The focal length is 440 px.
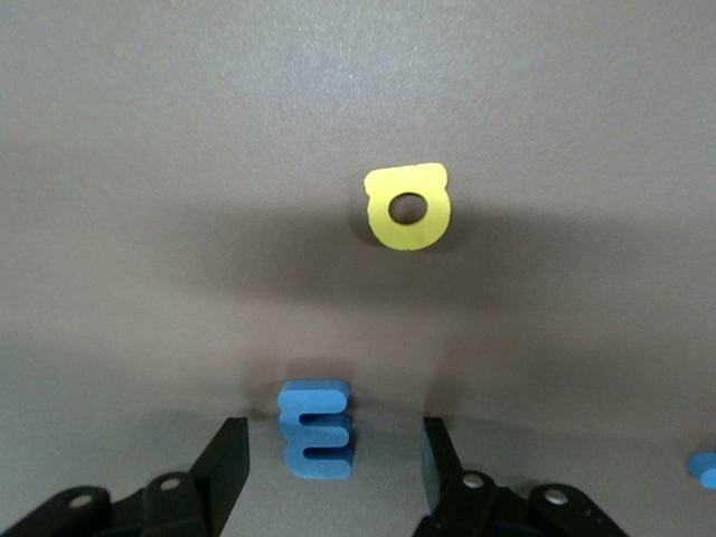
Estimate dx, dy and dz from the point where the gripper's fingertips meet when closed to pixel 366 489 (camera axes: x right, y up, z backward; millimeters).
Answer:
(12, -20, 0)

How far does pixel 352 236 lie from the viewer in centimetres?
13.8

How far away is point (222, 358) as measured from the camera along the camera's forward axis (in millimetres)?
153

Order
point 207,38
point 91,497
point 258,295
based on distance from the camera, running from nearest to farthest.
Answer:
point 91,497 → point 207,38 → point 258,295

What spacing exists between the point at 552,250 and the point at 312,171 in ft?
0.26

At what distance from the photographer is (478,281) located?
13.9cm

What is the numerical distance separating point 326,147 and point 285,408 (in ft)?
0.29

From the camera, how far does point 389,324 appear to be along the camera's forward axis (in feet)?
0.48

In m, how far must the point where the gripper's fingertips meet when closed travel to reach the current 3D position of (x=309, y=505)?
0.03

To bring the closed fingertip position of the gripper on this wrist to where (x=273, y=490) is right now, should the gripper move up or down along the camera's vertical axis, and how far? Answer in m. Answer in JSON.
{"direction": "down", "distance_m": 0.022}

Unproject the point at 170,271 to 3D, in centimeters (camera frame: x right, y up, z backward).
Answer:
(-6.4, 0.1, -14.5)

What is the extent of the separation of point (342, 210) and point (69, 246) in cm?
9.3

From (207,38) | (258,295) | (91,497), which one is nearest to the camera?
(91,497)

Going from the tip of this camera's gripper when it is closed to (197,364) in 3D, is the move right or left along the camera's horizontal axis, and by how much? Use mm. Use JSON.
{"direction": "left", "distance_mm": 48}

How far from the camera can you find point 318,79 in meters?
0.13

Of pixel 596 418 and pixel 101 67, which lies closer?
pixel 101 67

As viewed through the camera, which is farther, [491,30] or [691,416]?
[691,416]

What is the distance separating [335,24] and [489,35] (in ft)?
0.14

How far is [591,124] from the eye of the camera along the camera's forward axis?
4.89 inches

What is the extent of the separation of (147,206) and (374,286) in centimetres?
7.8

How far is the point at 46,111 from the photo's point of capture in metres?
0.13

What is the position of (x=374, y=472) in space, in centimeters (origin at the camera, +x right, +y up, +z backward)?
(0.5, -7.5, -16.2)

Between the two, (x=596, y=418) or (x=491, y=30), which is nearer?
(x=491, y=30)

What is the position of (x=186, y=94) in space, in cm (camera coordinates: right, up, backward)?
(-5.2, 5.4, -12.9)

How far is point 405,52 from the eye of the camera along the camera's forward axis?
0.401 feet

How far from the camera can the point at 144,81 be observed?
0.13 m

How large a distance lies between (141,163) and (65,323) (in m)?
0.07
